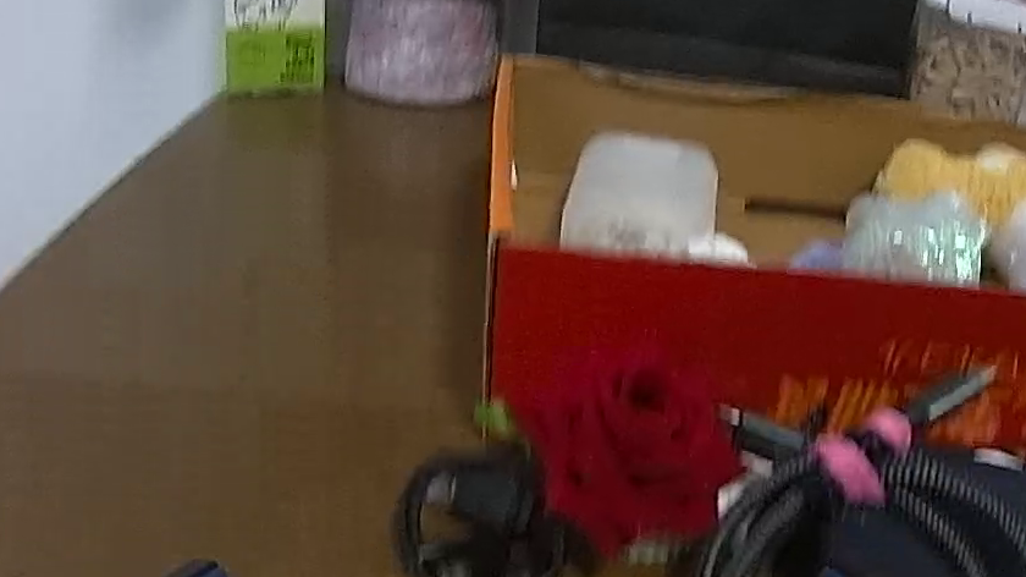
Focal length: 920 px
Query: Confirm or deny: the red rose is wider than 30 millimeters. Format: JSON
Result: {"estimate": true}
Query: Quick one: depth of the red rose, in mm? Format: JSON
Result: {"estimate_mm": 227}
